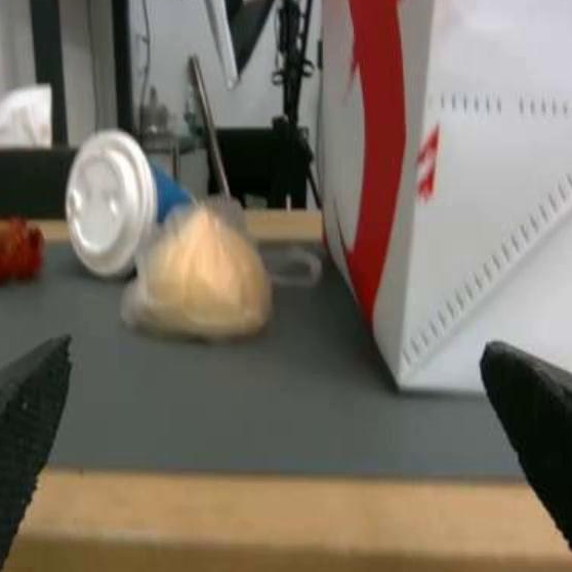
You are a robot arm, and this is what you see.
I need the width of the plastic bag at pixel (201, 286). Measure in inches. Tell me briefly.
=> roughly 3.1 inches
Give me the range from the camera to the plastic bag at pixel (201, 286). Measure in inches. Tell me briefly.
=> 10.9 inches from the camera.
